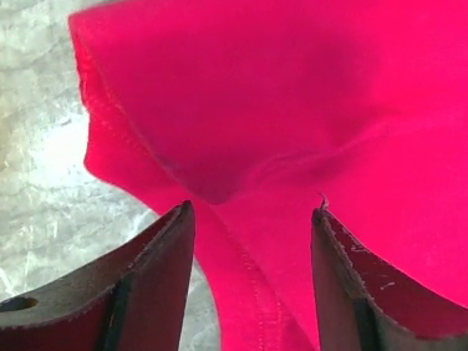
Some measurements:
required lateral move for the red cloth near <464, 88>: right
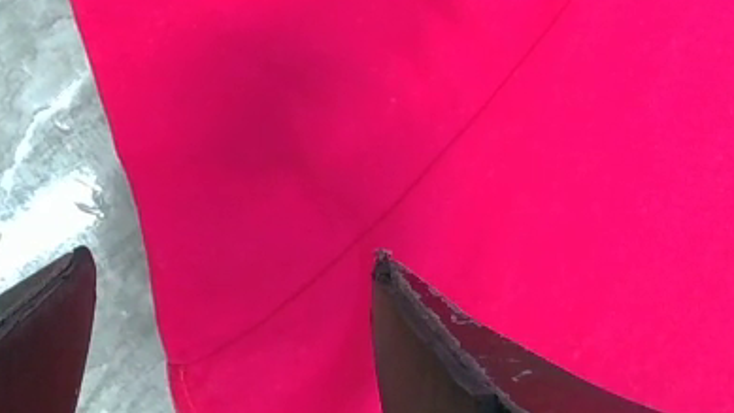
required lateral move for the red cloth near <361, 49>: right
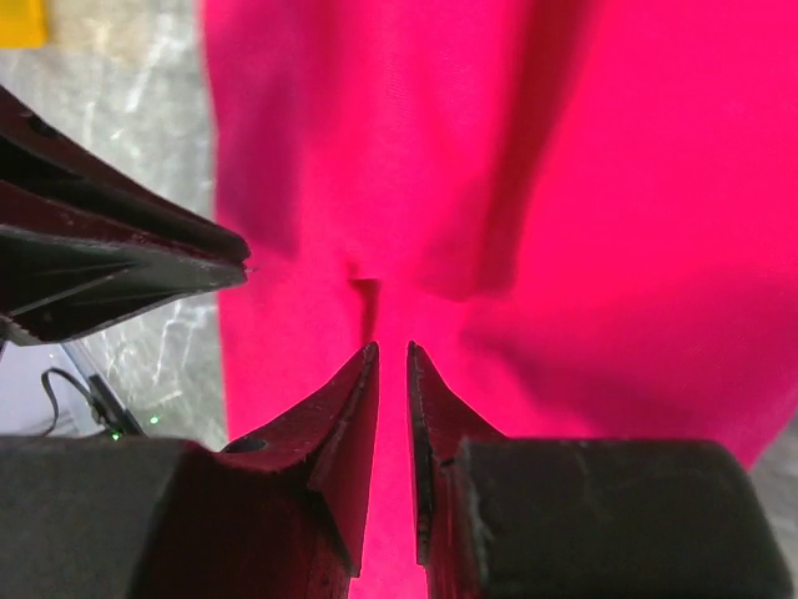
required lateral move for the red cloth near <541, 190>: right
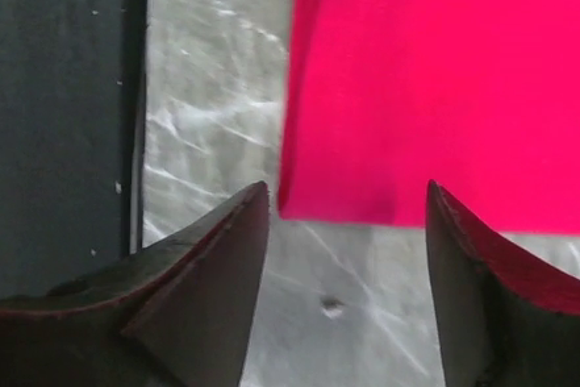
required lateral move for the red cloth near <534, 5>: right
